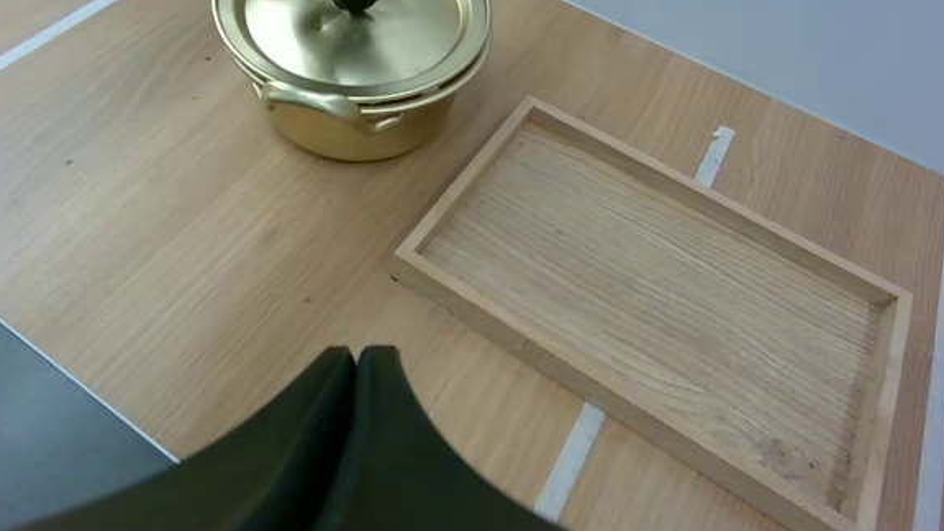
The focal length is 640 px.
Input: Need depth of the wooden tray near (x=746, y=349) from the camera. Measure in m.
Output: 0.352 metres from the camera.
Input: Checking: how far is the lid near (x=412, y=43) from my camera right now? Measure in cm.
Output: 37.7 centimetres, roughly.
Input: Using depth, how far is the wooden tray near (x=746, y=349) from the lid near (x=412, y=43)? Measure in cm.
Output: I'd say 25.8 centimetres.
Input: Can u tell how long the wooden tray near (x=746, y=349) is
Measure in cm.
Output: That's around 25.9 centimetres.
